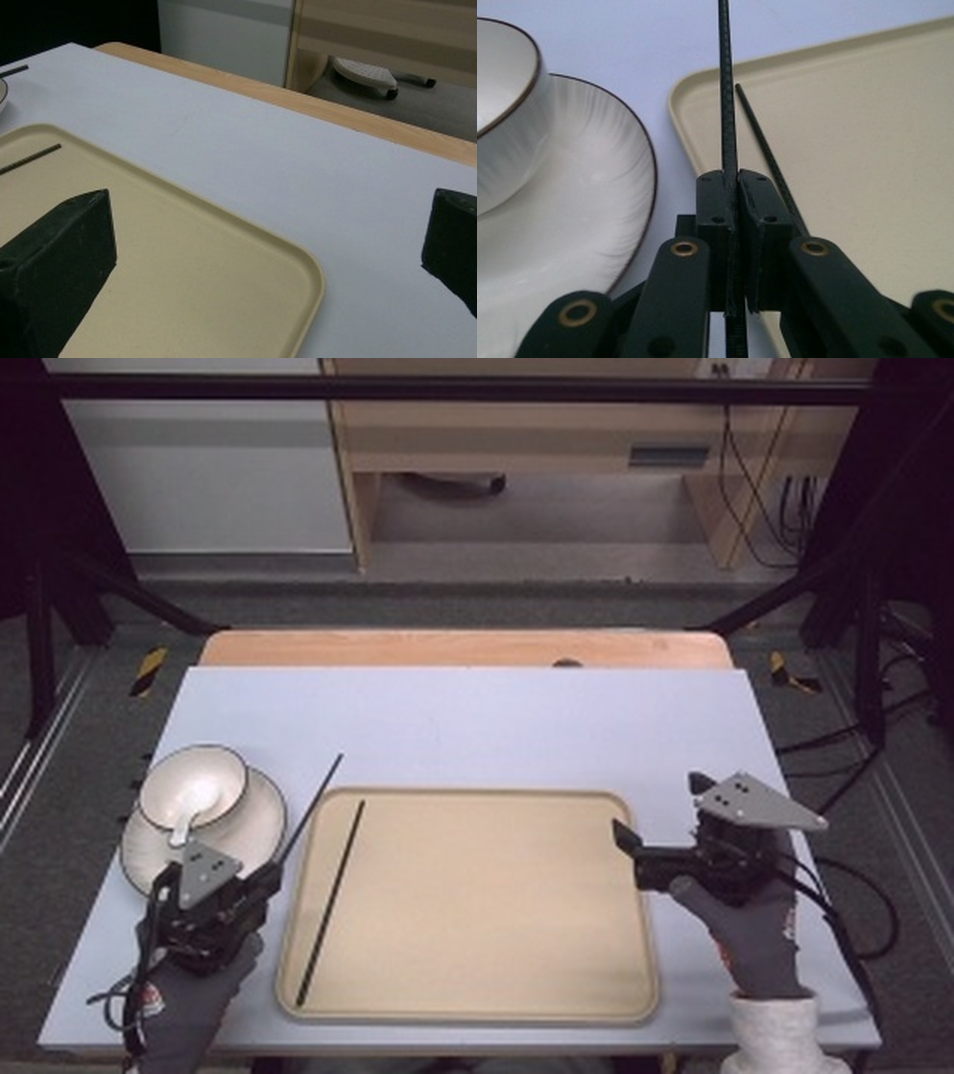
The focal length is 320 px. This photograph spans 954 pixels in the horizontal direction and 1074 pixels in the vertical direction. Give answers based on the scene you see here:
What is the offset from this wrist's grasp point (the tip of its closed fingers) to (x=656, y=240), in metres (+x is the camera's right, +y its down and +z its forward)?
(-0.035, 0.025, 0.057)

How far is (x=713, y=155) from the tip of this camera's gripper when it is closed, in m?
0.094

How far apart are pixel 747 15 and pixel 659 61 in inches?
4.32

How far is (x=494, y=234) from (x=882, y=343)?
181mm

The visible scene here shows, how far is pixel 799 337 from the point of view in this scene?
6.9cm

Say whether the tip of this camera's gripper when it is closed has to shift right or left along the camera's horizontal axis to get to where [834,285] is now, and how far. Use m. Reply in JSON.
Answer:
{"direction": "right", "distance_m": 0.019}

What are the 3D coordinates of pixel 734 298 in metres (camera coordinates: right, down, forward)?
(0.005, 0.031, 0.083)

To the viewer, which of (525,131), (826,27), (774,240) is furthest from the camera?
(826,27)

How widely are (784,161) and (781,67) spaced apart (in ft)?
0.310

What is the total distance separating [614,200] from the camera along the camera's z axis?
17.5 cm

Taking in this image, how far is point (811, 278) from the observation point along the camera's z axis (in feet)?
0.207

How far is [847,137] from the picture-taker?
0.720ft

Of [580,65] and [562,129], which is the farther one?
[580,65]

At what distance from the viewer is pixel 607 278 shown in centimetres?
14.1

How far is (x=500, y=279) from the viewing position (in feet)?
0.490

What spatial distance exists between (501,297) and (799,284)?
0.144 m

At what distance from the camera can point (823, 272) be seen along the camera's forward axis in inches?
2.54

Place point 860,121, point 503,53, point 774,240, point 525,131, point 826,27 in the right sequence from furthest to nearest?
point 826,27 → point 860,121 → point 503,53 → point 525,131 → point 774,240

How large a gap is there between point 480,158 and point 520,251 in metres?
0.061

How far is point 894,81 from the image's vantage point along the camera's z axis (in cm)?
25.8

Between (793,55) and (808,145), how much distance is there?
0.288 feet

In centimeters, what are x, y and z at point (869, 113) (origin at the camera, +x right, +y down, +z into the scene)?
(10.9, -4.6, 23.4)

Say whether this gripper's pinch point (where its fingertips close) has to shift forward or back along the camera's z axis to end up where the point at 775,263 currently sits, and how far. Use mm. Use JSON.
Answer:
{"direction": "back", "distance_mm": 36}

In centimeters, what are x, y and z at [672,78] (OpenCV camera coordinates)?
(-3.4, -7.9, 25.3)

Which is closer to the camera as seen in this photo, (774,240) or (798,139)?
(774,240)

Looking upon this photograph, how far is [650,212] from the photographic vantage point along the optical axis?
14.5cm
